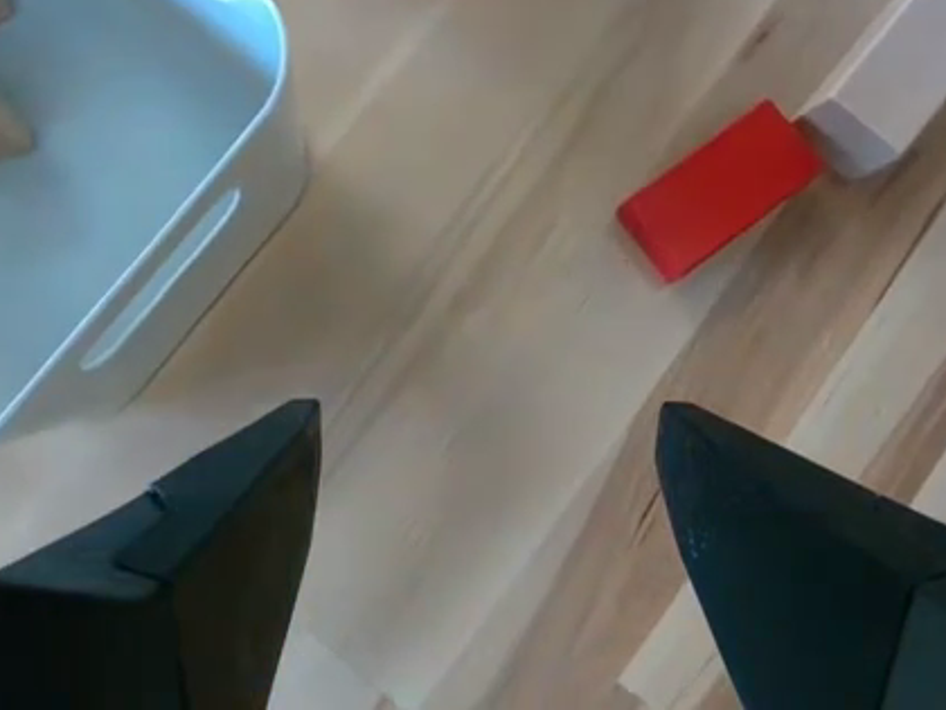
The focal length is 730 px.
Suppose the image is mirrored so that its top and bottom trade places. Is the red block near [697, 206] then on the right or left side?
right
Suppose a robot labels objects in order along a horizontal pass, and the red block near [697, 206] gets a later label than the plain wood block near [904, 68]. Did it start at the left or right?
right
